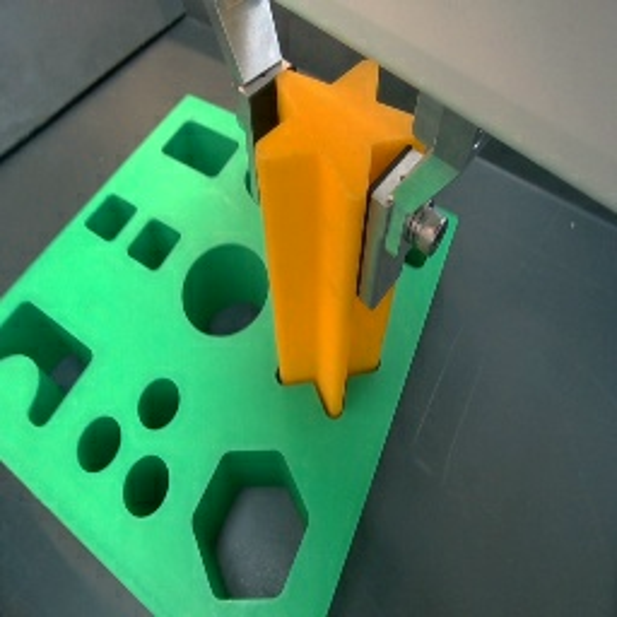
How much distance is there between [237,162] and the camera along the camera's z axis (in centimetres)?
27.4

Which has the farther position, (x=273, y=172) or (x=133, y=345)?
(x=133, y=345)

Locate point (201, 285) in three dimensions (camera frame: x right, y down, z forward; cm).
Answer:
(-6.7, -1.1, 25.1)

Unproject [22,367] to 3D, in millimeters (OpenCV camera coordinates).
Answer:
(-154, 25, 206)

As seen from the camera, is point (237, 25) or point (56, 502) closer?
point (237, 25)

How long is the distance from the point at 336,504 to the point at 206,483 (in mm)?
62

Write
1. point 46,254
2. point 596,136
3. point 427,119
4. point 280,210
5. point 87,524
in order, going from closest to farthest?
point 596,136 < point 427,119 < point 280,210 < point 87,524 < point 46,254

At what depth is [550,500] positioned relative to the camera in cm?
22.0

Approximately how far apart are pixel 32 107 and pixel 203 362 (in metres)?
0.31

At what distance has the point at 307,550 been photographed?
16.6cm

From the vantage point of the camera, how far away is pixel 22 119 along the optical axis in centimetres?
35.8

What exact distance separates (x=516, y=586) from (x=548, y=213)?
22.7 cm

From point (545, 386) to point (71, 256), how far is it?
31.9 centimetres

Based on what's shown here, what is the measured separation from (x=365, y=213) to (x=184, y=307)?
147mm

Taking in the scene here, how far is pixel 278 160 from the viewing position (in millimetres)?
112

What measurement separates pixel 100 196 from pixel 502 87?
0.879 ft

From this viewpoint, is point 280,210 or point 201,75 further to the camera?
point 201,75

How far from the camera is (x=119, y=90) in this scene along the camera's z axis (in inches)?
15.56

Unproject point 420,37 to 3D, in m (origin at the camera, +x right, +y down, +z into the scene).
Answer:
(0.023, -0.039, 0.071)

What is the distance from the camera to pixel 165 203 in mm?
258

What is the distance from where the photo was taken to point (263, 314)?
0.22 meters

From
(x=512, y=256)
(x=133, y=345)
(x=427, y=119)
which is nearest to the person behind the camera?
(x=427, y=119)

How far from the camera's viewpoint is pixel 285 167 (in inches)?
4.50
